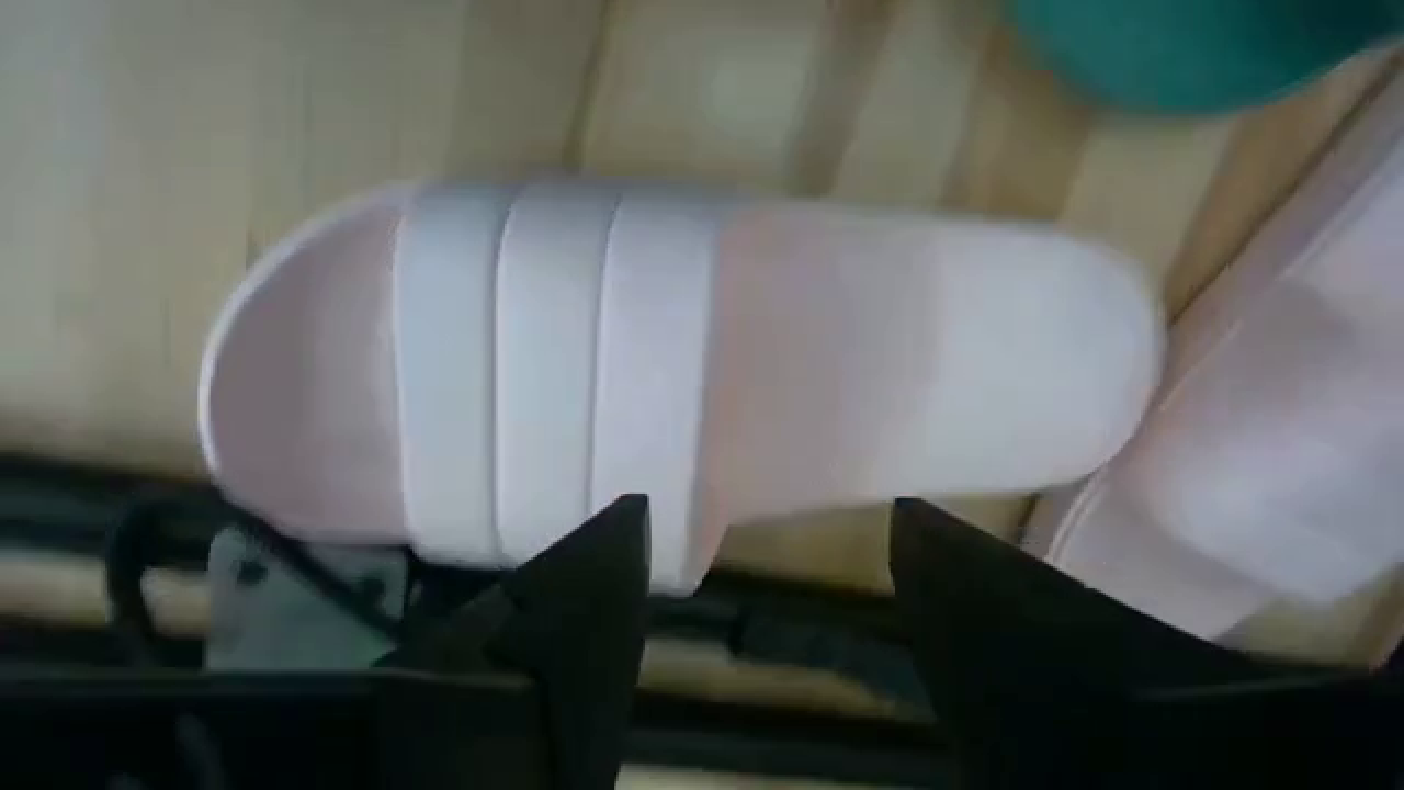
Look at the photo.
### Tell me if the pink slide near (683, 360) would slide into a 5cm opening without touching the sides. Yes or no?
no

